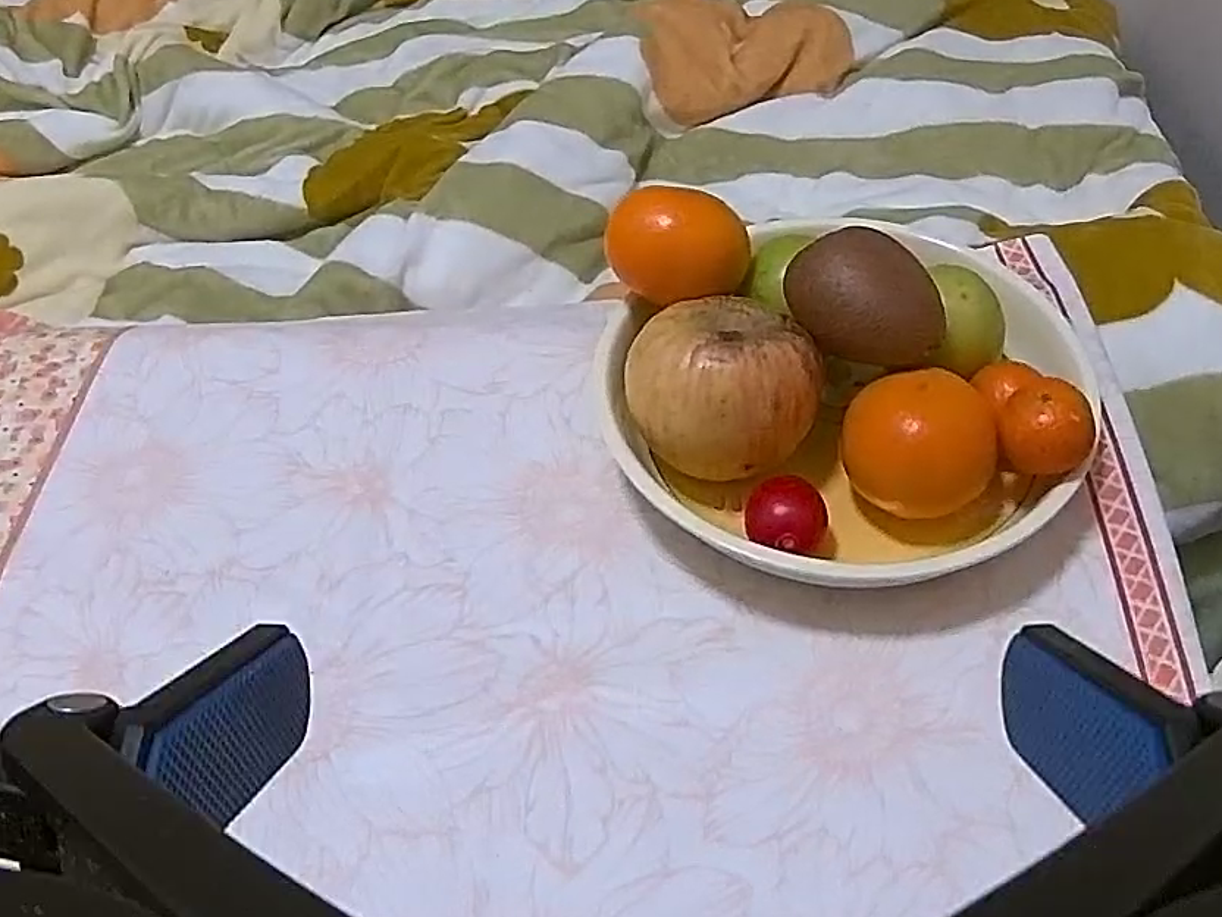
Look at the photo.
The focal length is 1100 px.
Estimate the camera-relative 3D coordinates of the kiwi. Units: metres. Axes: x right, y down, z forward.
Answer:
(0.079, -0.029, 0.389)
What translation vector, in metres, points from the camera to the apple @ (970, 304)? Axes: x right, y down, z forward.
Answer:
(0.127, -0.029, 0.417)
